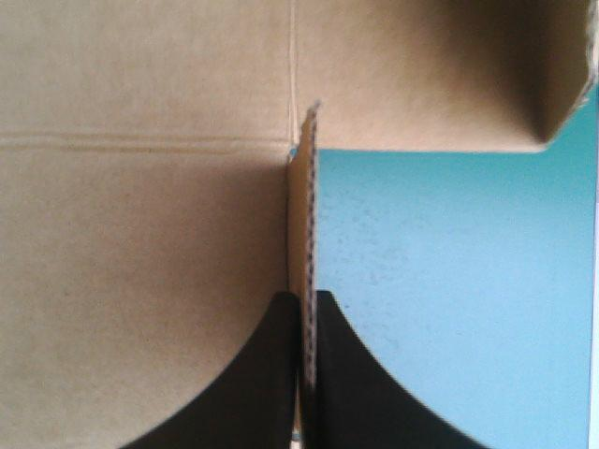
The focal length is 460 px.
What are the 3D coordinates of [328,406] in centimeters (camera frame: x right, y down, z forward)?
(0.5, 3.1, 7.2)

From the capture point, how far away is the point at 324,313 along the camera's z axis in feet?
0.342

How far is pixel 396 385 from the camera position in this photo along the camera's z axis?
0.078m

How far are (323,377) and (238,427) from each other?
0.021 meters

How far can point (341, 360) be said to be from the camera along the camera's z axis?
8.5 centimetres

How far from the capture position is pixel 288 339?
0.093 meters

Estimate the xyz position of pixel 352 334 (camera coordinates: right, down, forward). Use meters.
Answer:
(0.011, 0.027, 0.096)

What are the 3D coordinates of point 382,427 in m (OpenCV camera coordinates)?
(0.012, 0.031, 0.064)

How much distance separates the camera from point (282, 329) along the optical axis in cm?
9.6

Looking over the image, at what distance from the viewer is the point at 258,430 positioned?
0.063 metres

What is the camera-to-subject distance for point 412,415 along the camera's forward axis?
0.068 meters

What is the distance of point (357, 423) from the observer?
0.215 feet

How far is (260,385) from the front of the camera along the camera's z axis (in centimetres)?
7.6
